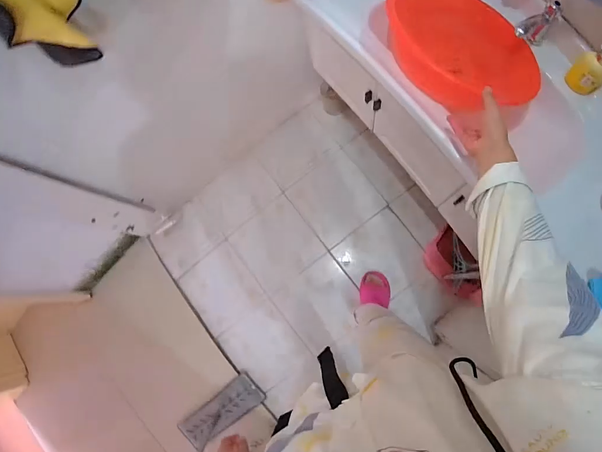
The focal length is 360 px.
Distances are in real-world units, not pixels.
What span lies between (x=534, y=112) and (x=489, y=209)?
537mm

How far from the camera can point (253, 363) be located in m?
1.358

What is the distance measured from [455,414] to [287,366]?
1145mm

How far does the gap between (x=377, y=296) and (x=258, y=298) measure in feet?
1.517

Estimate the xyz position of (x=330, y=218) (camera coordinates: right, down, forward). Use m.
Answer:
(0.118, -0.029, 1.416)

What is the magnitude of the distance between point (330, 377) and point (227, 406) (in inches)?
37.27

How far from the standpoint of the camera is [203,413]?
128.2 centimetres

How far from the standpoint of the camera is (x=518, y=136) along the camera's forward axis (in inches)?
29.89

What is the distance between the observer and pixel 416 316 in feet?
4.281

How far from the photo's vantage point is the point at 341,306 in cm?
133.7

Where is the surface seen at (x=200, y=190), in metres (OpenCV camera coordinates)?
(-0.426, -0.152, 1.479)

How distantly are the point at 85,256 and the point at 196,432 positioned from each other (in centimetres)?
88.1

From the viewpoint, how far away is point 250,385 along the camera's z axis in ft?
4.242

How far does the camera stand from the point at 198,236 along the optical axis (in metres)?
1.472

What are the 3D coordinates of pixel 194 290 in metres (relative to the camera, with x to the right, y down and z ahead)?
(-0.453, 0.269, 1.465)

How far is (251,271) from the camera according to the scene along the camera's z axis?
56.08 inches

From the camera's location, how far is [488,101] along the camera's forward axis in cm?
48.4
